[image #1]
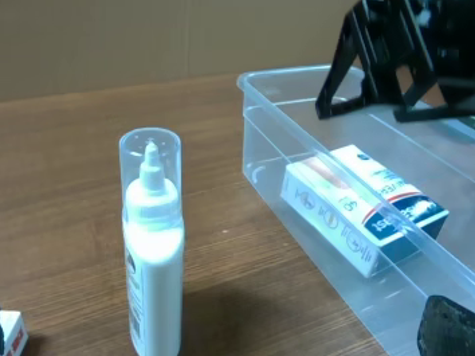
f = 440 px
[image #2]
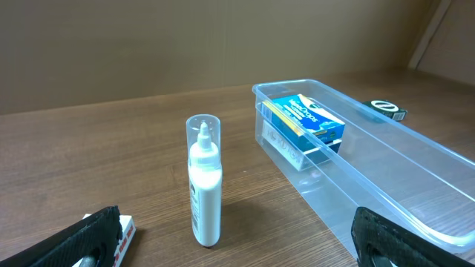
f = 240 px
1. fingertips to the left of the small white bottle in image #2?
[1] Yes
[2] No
[2] No
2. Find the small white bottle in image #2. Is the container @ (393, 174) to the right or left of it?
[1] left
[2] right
[2] right
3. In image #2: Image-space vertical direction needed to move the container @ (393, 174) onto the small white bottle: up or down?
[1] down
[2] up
[2] up
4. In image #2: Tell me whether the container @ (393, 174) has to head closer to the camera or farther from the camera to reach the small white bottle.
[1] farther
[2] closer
[2] closer
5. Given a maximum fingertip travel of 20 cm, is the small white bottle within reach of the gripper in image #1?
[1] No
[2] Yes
[2] Yes
